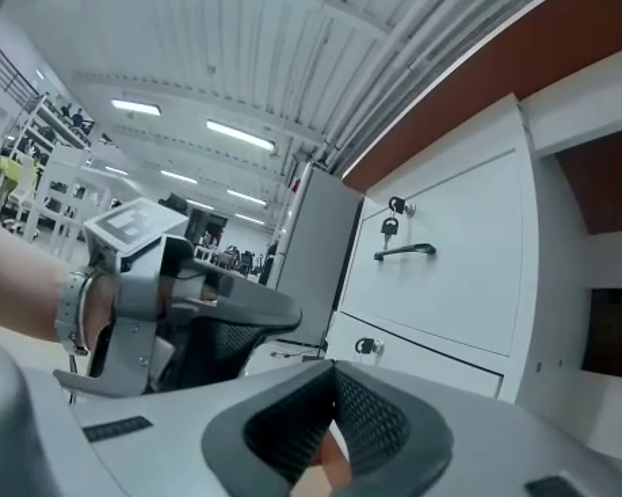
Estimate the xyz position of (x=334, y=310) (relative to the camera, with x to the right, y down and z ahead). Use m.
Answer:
(0.193, 0.541, 1.712)

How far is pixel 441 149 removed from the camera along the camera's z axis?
0.226 meters

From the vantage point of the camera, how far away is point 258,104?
2.922m

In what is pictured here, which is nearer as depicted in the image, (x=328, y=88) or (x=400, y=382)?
(x=400, y=382)

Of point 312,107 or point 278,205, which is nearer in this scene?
point 312,107

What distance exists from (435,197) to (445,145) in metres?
0.077

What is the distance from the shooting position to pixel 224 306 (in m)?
0.144

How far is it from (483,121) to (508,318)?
8.30 inches

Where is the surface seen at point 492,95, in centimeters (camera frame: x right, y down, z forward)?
(18.7, -17.1, 14.1)

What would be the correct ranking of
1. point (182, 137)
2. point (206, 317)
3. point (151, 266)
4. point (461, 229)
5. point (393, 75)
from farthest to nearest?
point (182, 137) → point (393, 75) → point (461, 229) → point (206, 317) → point (151, 266)

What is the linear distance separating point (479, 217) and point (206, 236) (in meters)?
6.372

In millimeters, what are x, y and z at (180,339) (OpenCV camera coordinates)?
(-99, 66, 134)

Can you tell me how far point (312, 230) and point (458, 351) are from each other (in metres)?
1.608

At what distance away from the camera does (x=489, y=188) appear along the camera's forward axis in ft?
0.471

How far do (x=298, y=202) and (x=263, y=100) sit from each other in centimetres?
227.7

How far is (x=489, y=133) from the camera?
151 millimetres

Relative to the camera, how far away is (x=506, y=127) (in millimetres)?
131

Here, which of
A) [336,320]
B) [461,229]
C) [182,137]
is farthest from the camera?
[182,137]

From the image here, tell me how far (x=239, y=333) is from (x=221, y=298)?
3.8cm

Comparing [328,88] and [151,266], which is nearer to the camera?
[151,266]

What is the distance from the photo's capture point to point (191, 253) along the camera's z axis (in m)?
0.152

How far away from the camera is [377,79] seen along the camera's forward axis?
167.2 centimetres

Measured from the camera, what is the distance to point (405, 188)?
0.939 feet
